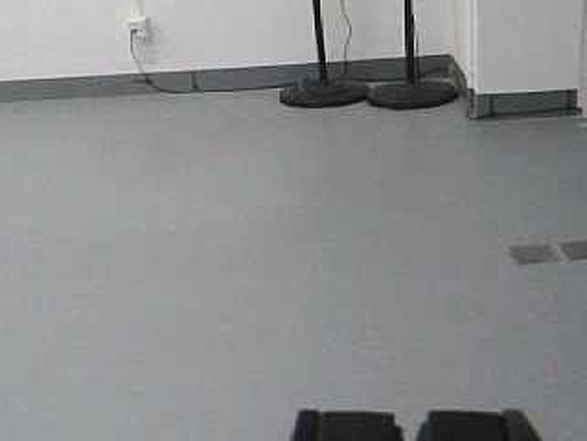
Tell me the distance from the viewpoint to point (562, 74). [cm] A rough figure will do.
340 cm
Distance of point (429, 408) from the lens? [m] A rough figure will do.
1.69 m
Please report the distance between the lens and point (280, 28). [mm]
4152 mm
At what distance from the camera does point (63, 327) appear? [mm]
2212 mm
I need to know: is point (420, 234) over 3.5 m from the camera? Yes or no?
no
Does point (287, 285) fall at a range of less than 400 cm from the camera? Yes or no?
yes
